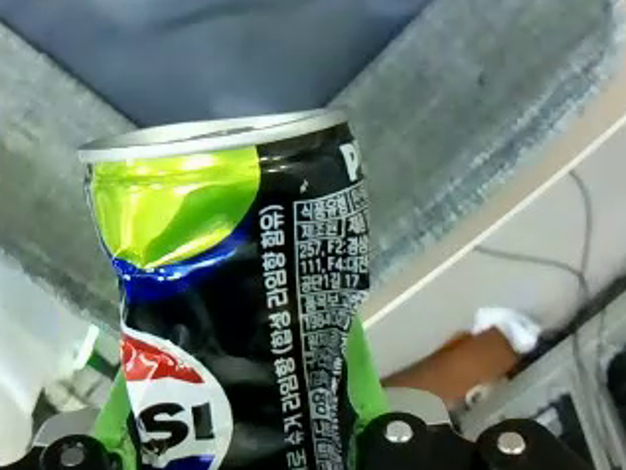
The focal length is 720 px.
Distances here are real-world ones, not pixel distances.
dist the spot at (54, 147) to the spot at (528, 344): 136.9 cm
measured distance the spot at (78, 289) to the spot at (382, 60): 16.1 cm
spatial distance the spot at (299, 62) to the spot at (348, 419): 21.9 cm
